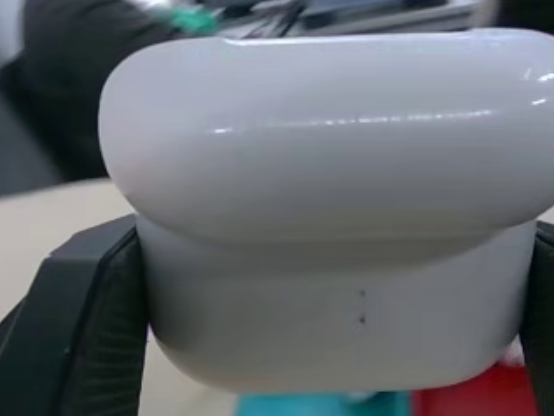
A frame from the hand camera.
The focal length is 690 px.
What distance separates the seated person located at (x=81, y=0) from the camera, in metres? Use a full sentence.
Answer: In this image, the depth of the seated person located at (x=81, y=0) is roughly 0.906 m.
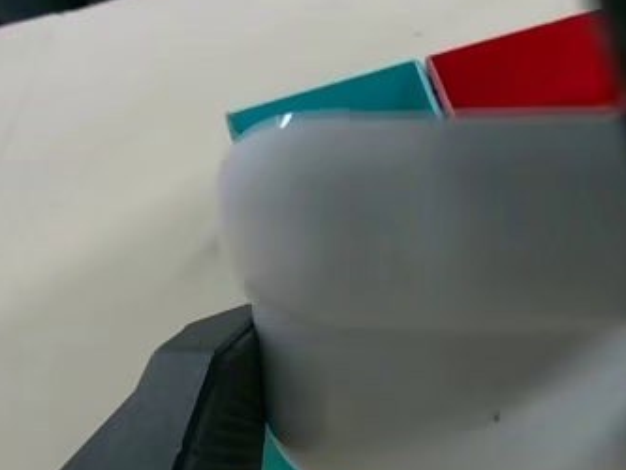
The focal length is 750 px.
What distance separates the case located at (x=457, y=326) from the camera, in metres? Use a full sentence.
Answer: In this image, the depth of the case located at (x=457, y=326) is roughly 0.073 m.
